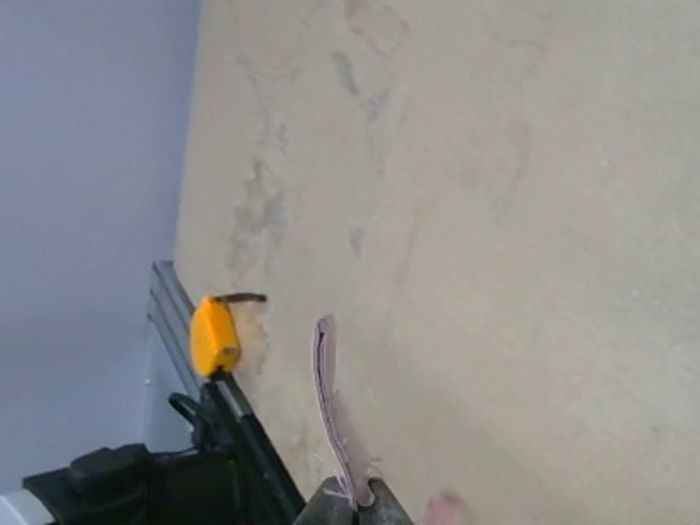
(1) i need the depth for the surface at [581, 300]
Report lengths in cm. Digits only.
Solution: 26.0
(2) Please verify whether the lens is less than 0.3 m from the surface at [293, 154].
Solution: No
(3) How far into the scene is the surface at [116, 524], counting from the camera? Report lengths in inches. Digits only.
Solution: 18.6
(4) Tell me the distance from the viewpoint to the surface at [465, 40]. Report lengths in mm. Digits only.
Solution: 319
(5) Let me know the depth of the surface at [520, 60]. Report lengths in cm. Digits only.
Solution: 28.9
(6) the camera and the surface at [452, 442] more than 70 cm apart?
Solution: No
